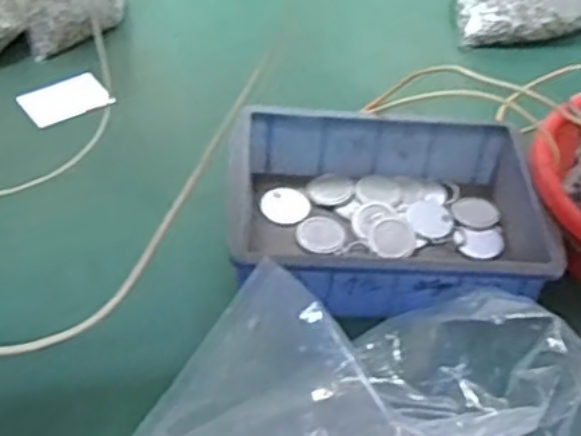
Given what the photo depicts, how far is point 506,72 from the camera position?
86.3 cm

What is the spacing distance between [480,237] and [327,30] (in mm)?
353

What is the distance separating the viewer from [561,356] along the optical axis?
449mm

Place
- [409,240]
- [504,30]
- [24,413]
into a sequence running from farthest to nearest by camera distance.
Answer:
1. [504,30]
2. [409,240]
3. [24,413]

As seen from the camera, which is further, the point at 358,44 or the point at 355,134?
the point at 358,44

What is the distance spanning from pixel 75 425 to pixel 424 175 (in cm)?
35.5

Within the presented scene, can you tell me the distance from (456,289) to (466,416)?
0.371 feet

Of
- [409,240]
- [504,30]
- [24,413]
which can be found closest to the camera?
[24,413]

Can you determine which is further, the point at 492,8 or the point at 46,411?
the point at 492,8

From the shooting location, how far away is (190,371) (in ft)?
1.326

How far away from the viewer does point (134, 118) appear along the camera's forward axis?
75.8cm

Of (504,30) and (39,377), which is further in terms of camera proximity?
(504,30)

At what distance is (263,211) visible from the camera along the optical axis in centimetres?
66.0

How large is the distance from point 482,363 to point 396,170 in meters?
0.246

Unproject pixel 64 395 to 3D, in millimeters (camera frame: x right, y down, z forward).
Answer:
(-161, 126, 566)

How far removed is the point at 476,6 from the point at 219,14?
0.293 metres

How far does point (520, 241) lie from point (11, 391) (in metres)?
0.395

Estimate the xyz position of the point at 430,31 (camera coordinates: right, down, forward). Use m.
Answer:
(0.162, -0.216, 0.898)

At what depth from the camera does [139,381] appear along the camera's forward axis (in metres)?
0.611

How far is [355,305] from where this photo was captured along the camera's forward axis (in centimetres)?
57.9

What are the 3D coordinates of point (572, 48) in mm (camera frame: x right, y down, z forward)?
(323, -194, 880)

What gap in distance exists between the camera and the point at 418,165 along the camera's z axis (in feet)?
2.258

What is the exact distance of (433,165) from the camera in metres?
0.689
